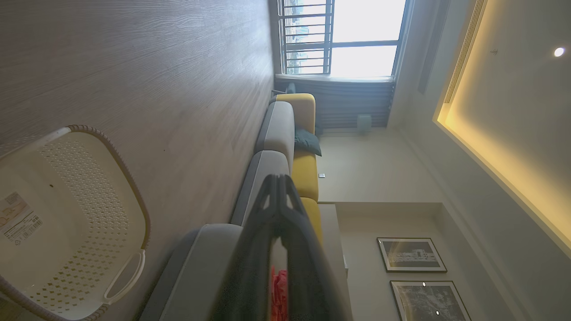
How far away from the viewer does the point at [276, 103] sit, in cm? roughly 288.8 cm
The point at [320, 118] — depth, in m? roughly 4.097 m
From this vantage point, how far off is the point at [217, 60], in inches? roughly 49.9 in
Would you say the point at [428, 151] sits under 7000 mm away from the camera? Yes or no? yes
